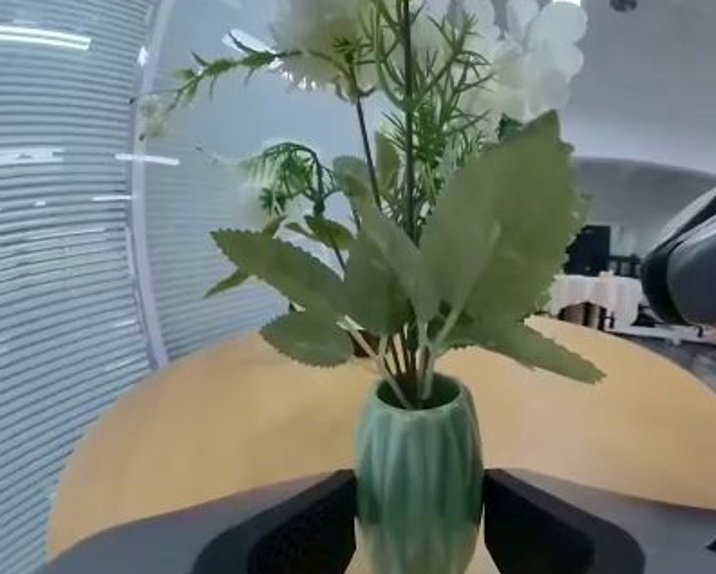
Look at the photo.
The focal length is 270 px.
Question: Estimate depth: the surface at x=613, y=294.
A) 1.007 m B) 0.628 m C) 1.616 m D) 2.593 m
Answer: C) 1.616 m

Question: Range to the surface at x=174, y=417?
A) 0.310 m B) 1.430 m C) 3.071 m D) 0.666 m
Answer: A) 0.310 m

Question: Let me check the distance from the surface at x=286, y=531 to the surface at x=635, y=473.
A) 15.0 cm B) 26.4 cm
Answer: B) 26.4 cm

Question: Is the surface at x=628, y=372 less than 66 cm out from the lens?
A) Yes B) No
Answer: A) Yes

